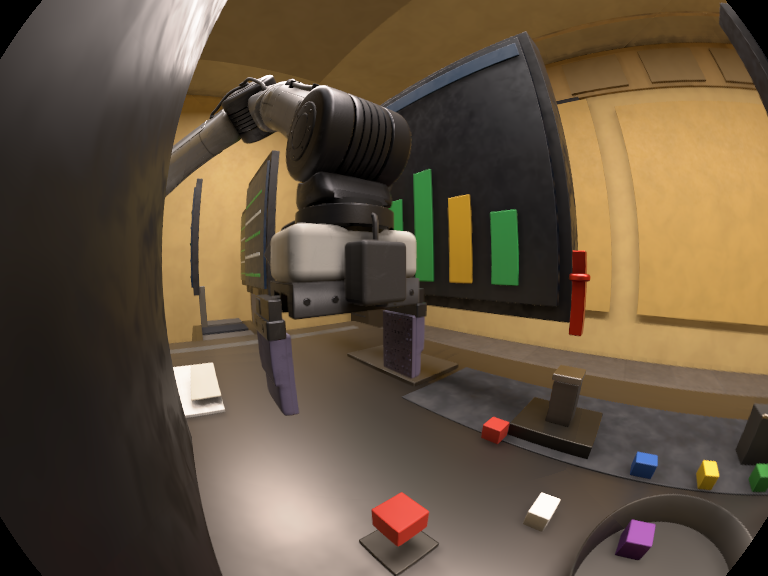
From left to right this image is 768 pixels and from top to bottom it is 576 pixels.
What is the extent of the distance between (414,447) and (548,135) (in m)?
0.59

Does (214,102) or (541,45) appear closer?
(541,45)

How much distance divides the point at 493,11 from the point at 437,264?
3.46 m

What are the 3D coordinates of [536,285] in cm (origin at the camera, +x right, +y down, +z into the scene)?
(26.2, -0.4, 41.2)

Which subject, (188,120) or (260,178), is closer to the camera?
(260,178)

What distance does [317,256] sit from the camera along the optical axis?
146mm

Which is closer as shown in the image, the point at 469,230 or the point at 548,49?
the point at 469,230

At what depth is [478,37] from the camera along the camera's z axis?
2204 millimetres

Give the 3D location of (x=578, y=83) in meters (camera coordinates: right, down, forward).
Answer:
(2.487, -2.615, 2.081)

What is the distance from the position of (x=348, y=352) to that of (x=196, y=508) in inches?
32.50

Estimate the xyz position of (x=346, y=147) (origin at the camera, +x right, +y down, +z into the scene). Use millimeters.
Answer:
(-23, -86, 148)

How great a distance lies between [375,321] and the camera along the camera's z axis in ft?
14.68

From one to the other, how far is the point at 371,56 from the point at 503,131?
3.74m

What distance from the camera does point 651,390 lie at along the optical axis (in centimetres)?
38.3

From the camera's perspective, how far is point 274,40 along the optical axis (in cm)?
210.9

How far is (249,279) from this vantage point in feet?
5.95

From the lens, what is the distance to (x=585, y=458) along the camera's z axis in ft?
0.87

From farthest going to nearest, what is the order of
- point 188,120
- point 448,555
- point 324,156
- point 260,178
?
point 188,120 > point 260,178 > point 448,555 > point 324,156

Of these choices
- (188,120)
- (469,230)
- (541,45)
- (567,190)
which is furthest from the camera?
(188,120)

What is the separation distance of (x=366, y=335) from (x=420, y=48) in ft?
12.23

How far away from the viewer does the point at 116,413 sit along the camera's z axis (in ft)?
0.10

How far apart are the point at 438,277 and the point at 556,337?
3.17 m

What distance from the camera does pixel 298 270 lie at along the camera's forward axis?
0.460 ft
